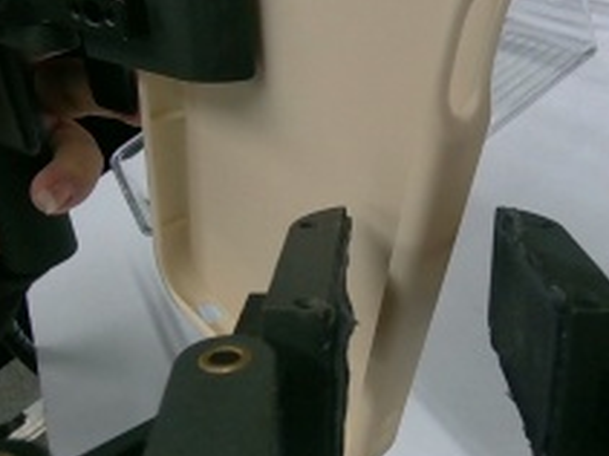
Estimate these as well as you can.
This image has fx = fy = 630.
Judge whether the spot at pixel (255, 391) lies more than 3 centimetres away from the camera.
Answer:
yes
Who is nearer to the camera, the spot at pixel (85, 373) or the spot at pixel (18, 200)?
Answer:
the spot at pixel (18, 200)
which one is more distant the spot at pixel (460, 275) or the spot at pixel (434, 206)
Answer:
the spot at pixel (460, 275)
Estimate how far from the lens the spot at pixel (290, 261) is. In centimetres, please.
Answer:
8.8 centimetres
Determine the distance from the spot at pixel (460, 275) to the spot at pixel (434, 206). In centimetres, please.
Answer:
18.4 centimetres
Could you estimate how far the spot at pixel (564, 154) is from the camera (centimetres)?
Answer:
29.1 centimetres
